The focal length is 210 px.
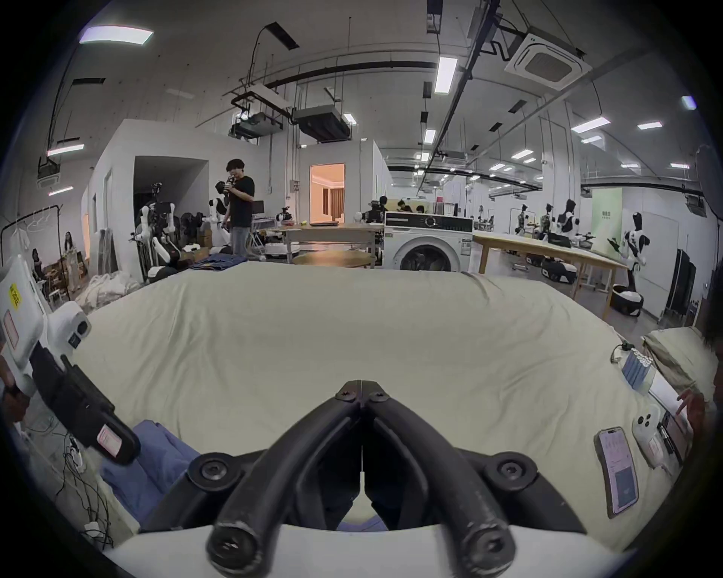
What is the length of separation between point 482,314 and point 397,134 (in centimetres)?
894.4

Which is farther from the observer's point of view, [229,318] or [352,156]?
[352,156]

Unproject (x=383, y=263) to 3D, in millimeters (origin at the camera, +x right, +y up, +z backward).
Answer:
(151, 175, -1433)

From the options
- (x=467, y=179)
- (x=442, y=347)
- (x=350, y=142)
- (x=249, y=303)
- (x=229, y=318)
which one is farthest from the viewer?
(x=467, y=179)

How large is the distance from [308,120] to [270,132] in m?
1.514

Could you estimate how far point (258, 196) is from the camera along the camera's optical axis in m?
5.363

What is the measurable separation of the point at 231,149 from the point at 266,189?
5.509 feet

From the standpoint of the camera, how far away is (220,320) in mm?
481

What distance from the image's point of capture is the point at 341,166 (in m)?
5.929

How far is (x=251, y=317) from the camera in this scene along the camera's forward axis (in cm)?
51.0

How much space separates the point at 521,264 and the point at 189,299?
5.324 m

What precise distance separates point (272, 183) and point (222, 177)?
5.443 feet

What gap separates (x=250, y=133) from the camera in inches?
176.07

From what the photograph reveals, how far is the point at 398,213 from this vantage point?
1302 millimetres

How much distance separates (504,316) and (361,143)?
6.578 meters

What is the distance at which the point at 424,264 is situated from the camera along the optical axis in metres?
1.403

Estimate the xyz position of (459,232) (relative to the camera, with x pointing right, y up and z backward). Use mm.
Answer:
(631, 361, -1250)

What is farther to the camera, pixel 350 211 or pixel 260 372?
pixel 350 211

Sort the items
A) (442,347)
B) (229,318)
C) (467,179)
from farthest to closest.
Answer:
1. (467,179)
2. (229,318)
3. (442,347)

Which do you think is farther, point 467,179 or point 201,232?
point 467,179

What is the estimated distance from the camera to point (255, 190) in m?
5.212

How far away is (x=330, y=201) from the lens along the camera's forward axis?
22.185 ft

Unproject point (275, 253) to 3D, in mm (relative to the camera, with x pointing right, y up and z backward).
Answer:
(-1606, 663, -3780)
